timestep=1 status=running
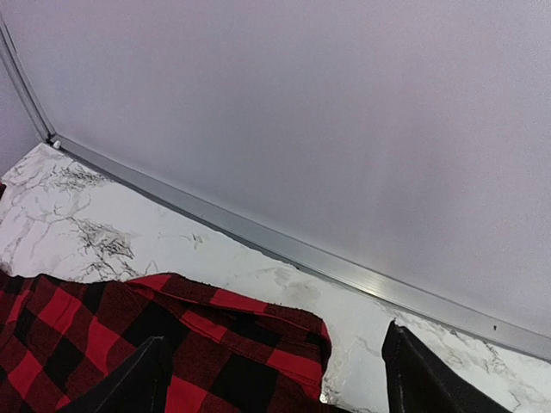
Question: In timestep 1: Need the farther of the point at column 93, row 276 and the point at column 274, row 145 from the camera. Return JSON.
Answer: {"estimate": "point at column 93, row 276"}

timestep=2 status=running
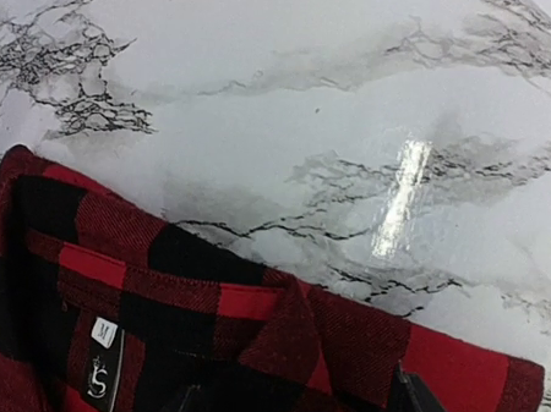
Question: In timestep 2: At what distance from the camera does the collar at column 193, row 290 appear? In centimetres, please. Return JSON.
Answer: {"estimate_cm": 12.5}

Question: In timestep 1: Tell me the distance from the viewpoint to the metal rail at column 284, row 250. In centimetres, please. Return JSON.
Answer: {"estimate_cm": 26.4}

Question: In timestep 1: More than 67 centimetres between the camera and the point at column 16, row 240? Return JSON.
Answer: {"estimate": false}

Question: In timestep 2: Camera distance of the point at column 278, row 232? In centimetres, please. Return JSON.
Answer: {"estimate_cm": 17.0}

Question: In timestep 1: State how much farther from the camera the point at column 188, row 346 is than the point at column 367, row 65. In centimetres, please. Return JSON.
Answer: {"estimate_cm": 6.3}

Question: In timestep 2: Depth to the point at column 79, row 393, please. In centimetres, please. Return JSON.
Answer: {"estimate_cm": 14.2}

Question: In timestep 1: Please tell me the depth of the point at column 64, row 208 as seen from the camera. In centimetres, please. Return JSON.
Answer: {"estimate_cm": 32.9}

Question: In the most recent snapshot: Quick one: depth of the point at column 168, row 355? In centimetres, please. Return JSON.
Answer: {"estimate_cm": 12.7}

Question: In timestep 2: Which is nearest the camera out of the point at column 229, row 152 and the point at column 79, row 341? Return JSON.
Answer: {"estimate": "point at column 79, row 341"}

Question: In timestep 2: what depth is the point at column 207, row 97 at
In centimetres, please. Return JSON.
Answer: {"estimate_cm": 18.9}

